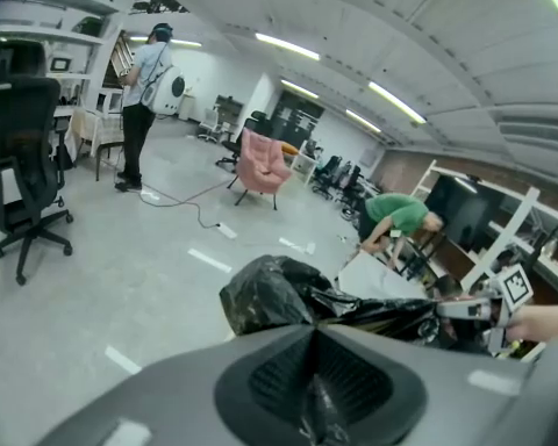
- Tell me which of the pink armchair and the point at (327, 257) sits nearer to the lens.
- Looks like the point at (327, 257).
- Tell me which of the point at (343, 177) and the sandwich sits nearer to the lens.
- No sandwich in view, so I can't say.
